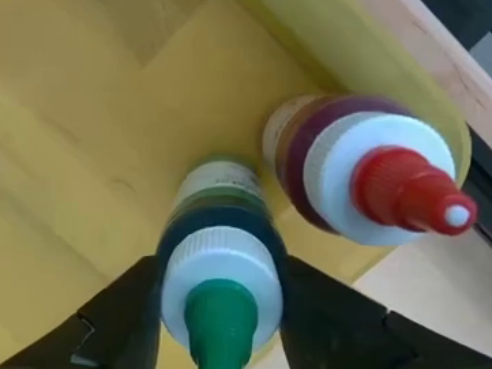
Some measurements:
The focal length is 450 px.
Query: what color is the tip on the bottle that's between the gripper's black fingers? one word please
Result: green
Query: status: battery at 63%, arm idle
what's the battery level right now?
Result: it's at 63%
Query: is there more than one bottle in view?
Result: yes, there are two bottles in view.
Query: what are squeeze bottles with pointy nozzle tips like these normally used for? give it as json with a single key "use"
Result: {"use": "squeezing out liquids such as sauces or glue"}
